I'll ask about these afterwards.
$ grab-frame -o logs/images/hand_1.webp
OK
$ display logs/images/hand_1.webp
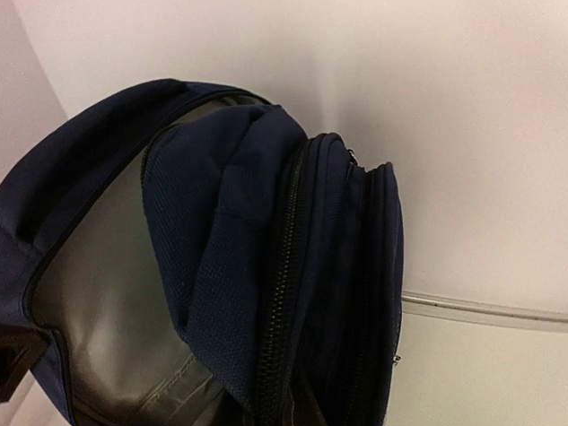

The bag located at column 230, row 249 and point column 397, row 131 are 28.4 centimeters apart.
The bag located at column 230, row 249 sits 8.9 centimeters from the camera.
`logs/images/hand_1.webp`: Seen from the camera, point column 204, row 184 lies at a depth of 10.2 centimeters.
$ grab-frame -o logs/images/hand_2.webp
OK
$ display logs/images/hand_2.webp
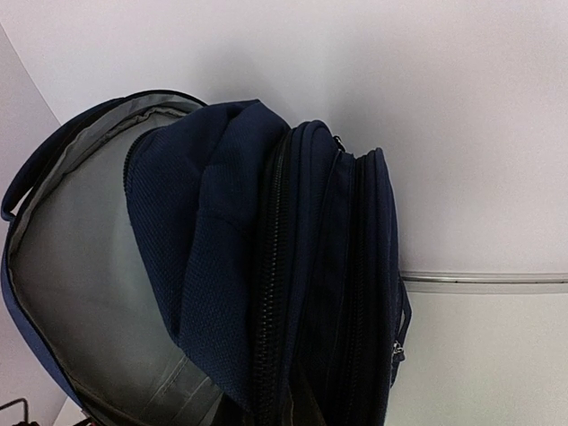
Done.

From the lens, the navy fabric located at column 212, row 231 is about 8.6 centimeters away.
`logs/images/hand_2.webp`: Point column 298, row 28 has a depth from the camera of 28.3 centimeters.
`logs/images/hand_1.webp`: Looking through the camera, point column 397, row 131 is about 31.5 centimeters away.
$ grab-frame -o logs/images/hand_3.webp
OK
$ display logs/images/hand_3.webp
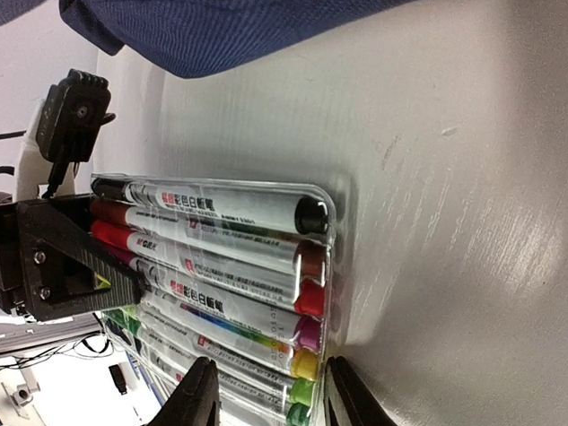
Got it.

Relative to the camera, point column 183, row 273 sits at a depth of 11.7 centimeters.
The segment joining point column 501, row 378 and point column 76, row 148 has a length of 22.3 centimeters.
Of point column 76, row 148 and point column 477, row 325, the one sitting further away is point column 76, row 148.
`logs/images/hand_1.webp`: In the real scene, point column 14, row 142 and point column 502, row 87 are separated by 76.1 centimeters, point to point.
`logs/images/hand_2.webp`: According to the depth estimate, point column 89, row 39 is 36.3 centimeters from the camera.
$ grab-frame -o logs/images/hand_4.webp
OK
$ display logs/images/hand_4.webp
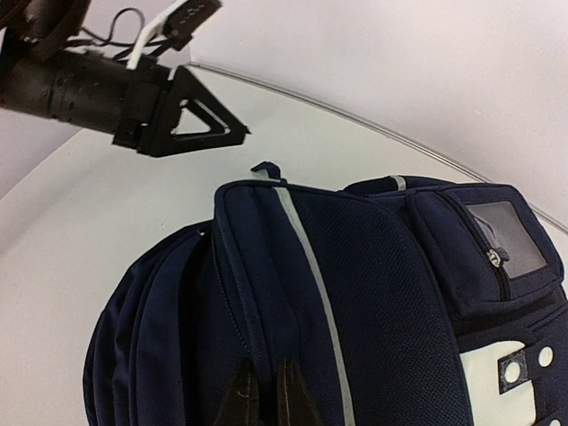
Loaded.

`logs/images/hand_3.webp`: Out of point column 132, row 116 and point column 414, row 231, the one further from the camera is point column 132, row 116.
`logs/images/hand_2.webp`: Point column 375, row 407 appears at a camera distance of 8.5 centimeters.
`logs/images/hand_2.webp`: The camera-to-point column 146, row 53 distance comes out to 35.9 centimeters.
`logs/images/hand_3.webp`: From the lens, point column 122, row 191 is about 13.9 centimeters away.
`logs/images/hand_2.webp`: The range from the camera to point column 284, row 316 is 8.1 centimeters.
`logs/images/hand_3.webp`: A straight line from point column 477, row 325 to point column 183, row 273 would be 10.3 centimeters long.
